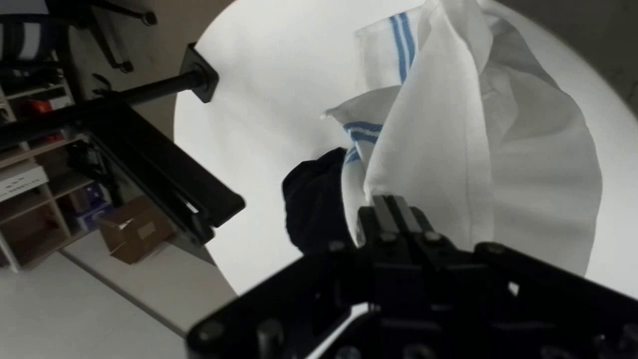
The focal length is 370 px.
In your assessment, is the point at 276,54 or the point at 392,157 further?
the point at 276,54

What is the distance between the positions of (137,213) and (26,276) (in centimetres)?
147.6

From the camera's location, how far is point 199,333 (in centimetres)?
8.4

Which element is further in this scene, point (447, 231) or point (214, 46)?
point (214, 46)

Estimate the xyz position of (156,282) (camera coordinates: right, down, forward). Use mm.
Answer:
(-1522, 968, 3448)

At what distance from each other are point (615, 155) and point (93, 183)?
16.880 feet

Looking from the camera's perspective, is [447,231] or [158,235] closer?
[447,231]

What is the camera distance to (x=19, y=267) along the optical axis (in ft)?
12.714

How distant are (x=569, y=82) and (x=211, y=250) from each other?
907 millimetres

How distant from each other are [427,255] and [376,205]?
45mm

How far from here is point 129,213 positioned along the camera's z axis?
3.456m

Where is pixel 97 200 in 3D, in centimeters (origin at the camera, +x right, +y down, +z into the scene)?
(-275.9, 26.1, 458.2)

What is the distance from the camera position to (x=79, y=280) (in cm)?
360.7

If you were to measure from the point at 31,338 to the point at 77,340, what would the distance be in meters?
0.426

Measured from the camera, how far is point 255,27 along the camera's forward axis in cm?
59.5

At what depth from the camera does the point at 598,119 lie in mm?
384

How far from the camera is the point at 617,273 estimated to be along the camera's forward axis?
46.2 centimetres

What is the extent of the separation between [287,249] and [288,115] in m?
0.325

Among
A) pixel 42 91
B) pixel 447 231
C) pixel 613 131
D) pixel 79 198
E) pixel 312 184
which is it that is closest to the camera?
pixel 447 231

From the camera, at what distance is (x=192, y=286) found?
3.363m

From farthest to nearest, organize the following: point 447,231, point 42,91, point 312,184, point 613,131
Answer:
point 42,91 → point 312,184 → point 613,131 → point 447,231

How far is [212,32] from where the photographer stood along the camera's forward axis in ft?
2.125

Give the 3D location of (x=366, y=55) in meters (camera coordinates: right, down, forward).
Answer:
(0.065, -0.169, 0.495)
